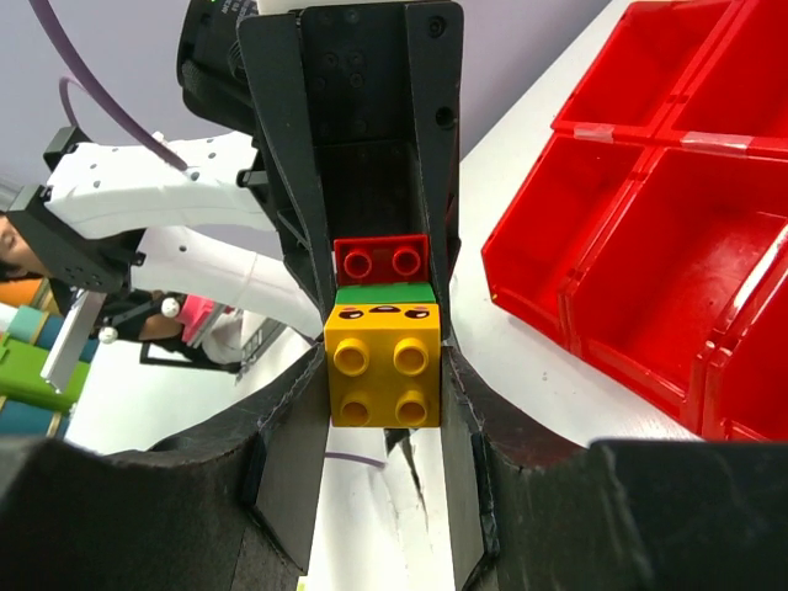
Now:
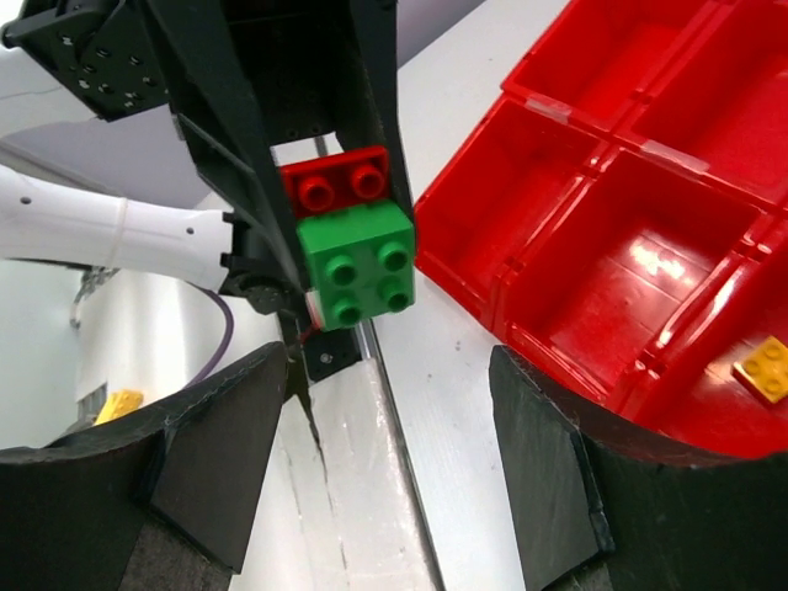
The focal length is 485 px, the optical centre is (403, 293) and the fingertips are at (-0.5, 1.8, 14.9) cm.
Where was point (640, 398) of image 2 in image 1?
[715, 379]
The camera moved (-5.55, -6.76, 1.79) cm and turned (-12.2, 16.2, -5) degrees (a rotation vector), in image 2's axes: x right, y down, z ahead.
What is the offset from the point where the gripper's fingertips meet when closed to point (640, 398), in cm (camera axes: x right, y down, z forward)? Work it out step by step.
Same point in image 1: (715, 379)
Lens distortion: small
With the camera's turn undone = (715, 379) rotated by (12.2, -16.2, 5) degrees = (540, 288)
Disparity in y = 288 - 398 = -110 px
Pixels from centre = 288 - 293 = -5 px
Depth = (focal length * move down - pixels from centre * move ahead) / disparity = (485 * (-6.76) - (-5) * 1.79) / (-110) = (-3278.6 - (-8.95)) / (-110) = -3269.65 / (-110) = 29.7 cm
Right of the camera: about 14.7 cm
Down from the camera: about 6.5 cm
From the fingertips = (right, down, depth) - fingertips = (14.7, 6.5, 29.7) - (-0.5, 1.8, 14.9) = (15.2, 4.7, 14.8) cm
Would the fingertips close on that exact spot? no
